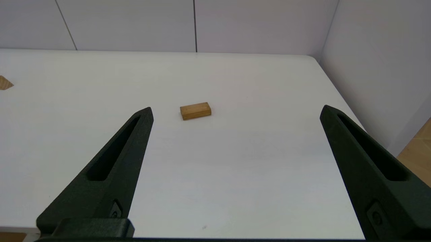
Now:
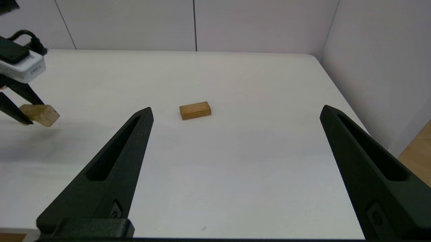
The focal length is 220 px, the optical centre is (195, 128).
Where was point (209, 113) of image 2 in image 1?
[209, 114]
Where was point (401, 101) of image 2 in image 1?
[399, 102]
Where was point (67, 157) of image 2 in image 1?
[68, 157]
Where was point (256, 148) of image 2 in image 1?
[256, 148]
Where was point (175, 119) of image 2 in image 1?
[176, 120]
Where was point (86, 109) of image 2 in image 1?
[86, 109]
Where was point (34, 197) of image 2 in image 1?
[34, 197]
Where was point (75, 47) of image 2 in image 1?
[76, 48]
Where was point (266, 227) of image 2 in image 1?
[265, 227]
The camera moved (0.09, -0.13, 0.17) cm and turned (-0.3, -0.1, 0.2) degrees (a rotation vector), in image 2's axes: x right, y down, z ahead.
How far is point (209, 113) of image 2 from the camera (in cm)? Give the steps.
In image 1: (209, 114)
Lens distortion: small
Without the rotation = (209, 114) rotated by (0.3, 0.1, -0.2) degrees = (209, 113)
Shift in x = 209 - 209 = 0 px, too small to triangulate
Depth ≈ 45.7 cm
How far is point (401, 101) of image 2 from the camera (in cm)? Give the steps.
In image 1: (399, 102)
Lens distortion: too large to triangulate
Depth ≈ 38.2 cm
